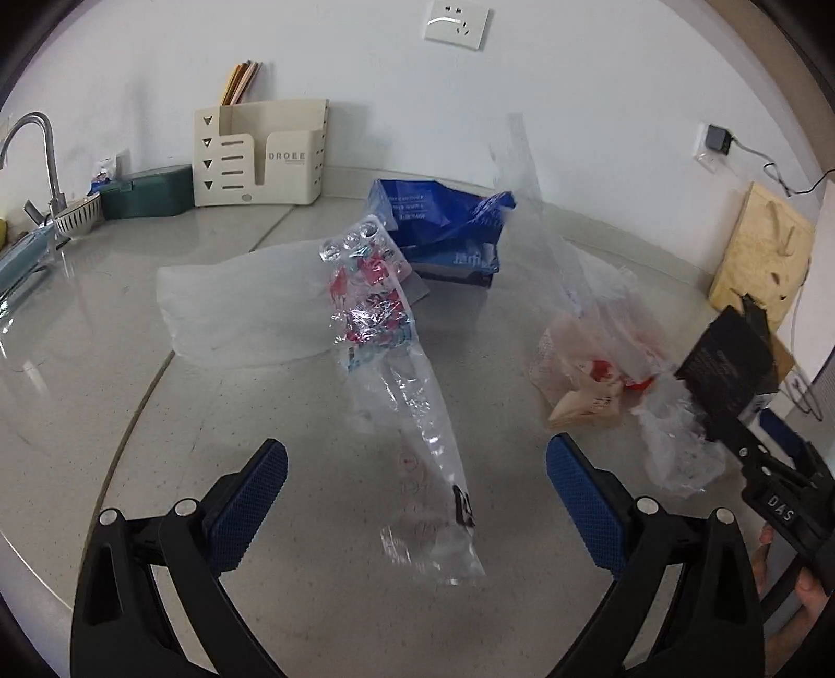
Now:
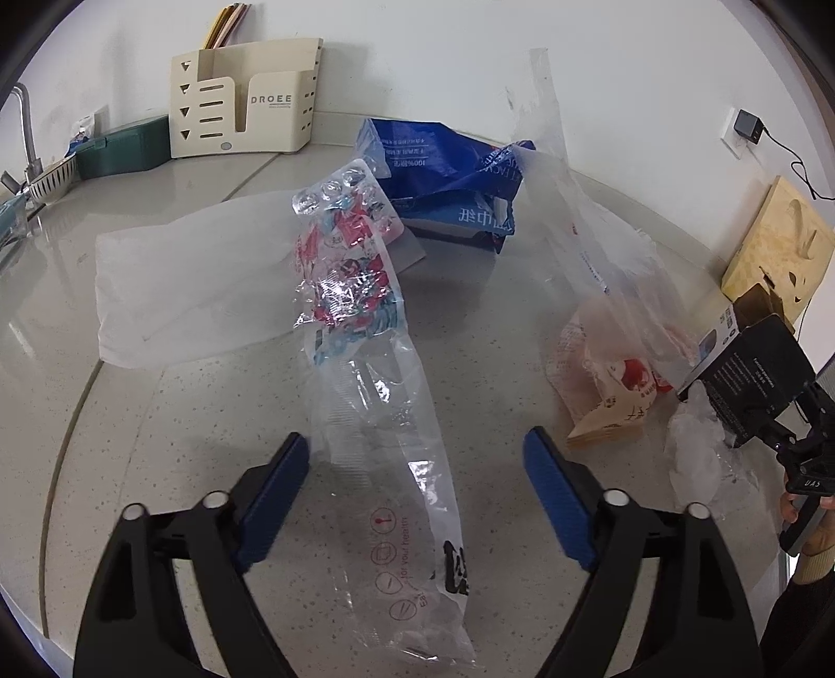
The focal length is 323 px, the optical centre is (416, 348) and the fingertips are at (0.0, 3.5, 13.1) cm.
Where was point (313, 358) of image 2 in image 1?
[347, 367]
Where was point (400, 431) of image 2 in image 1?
[417, 414]
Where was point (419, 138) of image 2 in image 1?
[418, 195]
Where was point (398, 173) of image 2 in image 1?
[403, 225]
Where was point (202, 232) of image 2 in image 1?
[251, 274]
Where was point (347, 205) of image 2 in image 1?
[367, 253]
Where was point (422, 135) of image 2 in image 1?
[421, 192]
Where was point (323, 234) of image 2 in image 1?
[349, 276]
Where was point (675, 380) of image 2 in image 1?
[641, 376]
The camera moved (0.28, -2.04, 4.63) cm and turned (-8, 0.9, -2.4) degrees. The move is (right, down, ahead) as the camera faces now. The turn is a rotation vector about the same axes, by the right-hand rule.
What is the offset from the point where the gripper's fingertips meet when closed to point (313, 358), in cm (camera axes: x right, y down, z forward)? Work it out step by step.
Same point in image 1: (347, 367)
Lens distortion: small
Corrected for the turn = (347, 367) rotated by (8, -0.9, 2.4) degrees = (342, 319)
Parallax in y = 319 - 358 = -39 px
Pixels from centre = 319 - 348 = -29 px
Depth = (focal length * move down - pixels from centre * move ahead) / parallax = (323 * (-2.04) - (-29) * 4.63) / (-39) = (-658.92 - (-134.27)) / (-39) = -524.65 / (-39) = 13.5 cm
Right of the camera ~ -4.5 cm
Down from the camera ~ 0.4 cm
Offset = (right, down, depth) - fingertips = (-4.5, 0.4, 13.5) - (0.0, 3.5, 13.1) = (-4.5, -3.1, 0.4) cm
Between the fingers? no
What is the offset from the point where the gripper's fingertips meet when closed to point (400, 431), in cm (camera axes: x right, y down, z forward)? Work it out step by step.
Same point in image 1: (417, 414)
Lens distortion: small
Corrected for the turn = (417, 414) rotated by (8, -0.9, 2.4) degrees = (410, 368)
Parallax in y = 368 - 431 = -63 px
Pixels from centre = 368 - 348 = 20 px
Depth = (focal length * move down - pixels from centre * move ahead) / parallax = (323 * (-2.04) - 20 * 4.63) / (-63) = (-658.92 - 92.6) / (-63) = -751.52 / (-63) = 11.9 cm
Right of the camera = (x - centre x) * depth / focal length = (400 - 416) * 11.9 / 323 = -0.6 cm
Down from the camera = (y - centre y) * depth / focal length = (431 - 348) * 11.9 / 323 = 3.1 cm
Offset = (right, down, depth) - fingertips = (-0.6, 3.1, 11.9) - (0.0, 3.5, 13.1) = (-0.6, -0.4, -1.2) cm
Between the fingers? yes
